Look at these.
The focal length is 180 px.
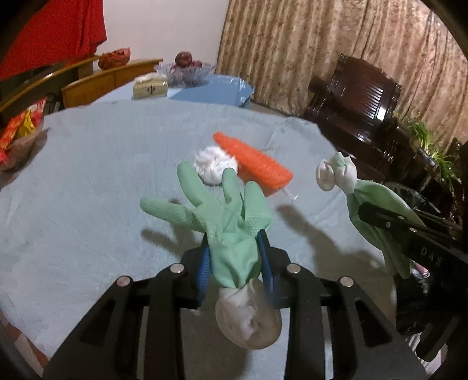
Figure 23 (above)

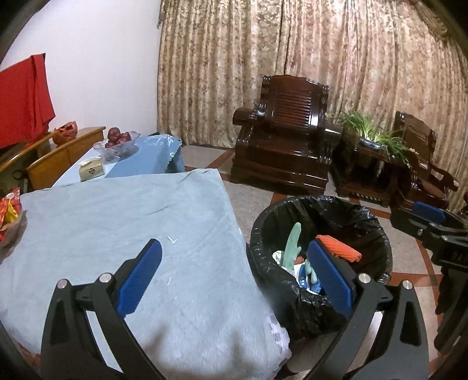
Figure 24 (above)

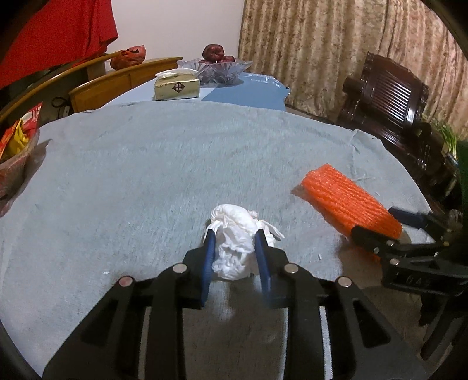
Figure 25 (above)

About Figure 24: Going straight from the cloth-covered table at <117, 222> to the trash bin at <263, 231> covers 36.7 centimeters.
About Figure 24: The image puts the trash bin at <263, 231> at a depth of 37.8 centimeters.
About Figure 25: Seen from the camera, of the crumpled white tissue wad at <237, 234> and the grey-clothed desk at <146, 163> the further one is the grey-clothed desk.
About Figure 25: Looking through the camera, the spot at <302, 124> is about 32.7 centimeters away.
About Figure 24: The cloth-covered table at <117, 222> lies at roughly 39.0 centimeters from the camera.
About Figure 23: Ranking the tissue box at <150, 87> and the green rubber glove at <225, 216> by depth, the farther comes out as the tissue box.
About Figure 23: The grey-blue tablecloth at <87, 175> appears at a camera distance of 22.6 centimeters.
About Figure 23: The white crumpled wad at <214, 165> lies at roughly 23.2 centimeters from the camera.
